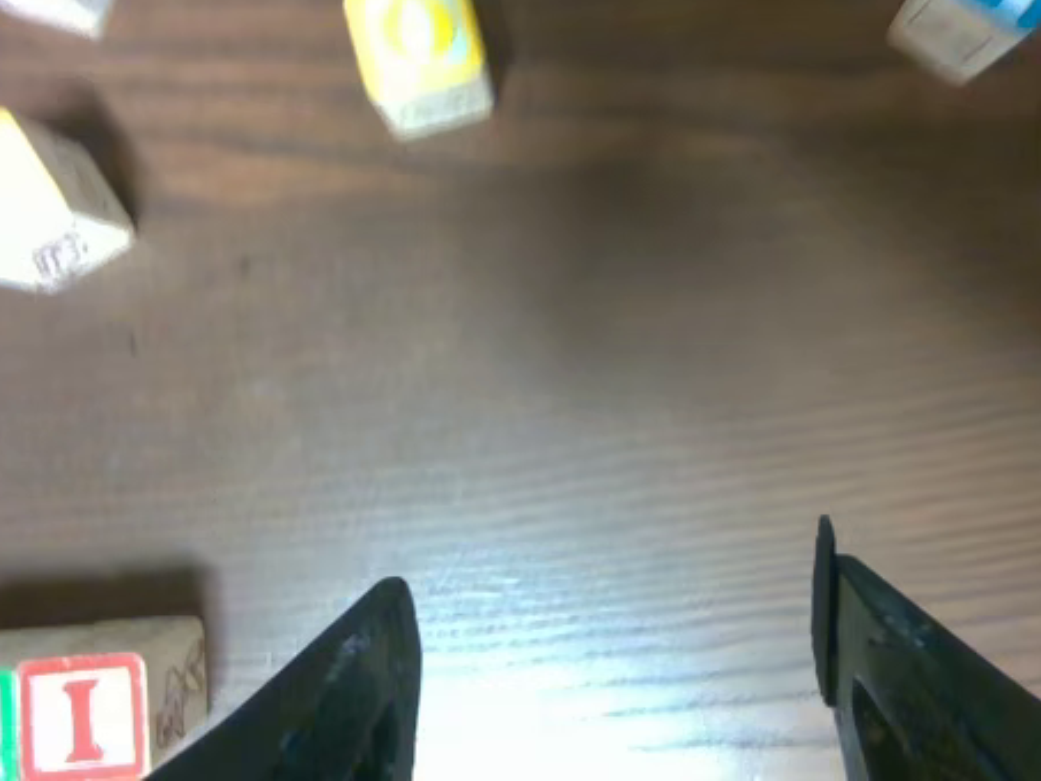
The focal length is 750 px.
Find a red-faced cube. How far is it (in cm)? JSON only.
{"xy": [86, 715], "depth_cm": 17.7}
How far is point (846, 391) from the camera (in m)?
0.22
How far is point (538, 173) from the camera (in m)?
0.22
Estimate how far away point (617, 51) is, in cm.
22.0
